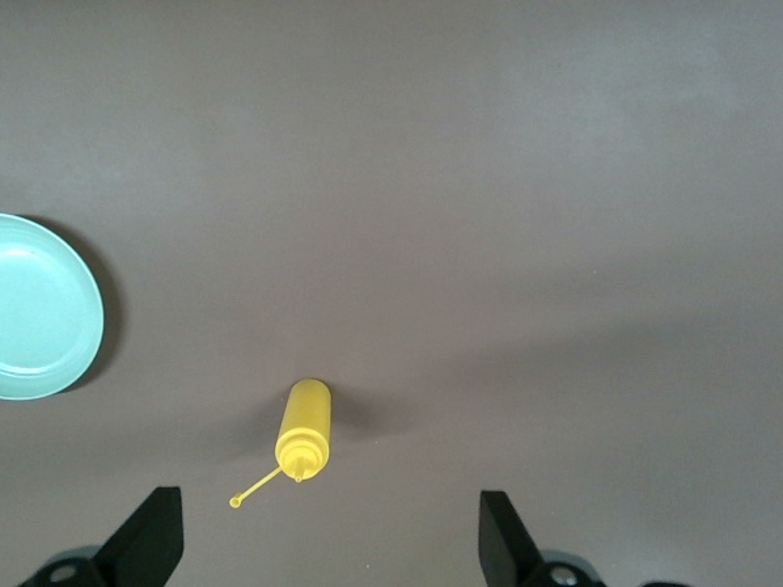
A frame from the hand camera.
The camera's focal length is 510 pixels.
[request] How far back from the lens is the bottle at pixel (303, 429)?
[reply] about 448 millimeters
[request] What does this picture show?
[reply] A yellow squeeze bottle lies on a plain grey surface with a light turquoise plate at the left edge and two black gripper fingers at the bottom.
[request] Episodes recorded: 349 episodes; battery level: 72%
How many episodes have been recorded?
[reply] 349 episodes have been recorded.
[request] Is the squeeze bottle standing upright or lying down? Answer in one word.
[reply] Lying
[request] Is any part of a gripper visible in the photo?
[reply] Yes, at the bottom edge.
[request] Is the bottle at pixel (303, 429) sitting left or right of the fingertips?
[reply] left
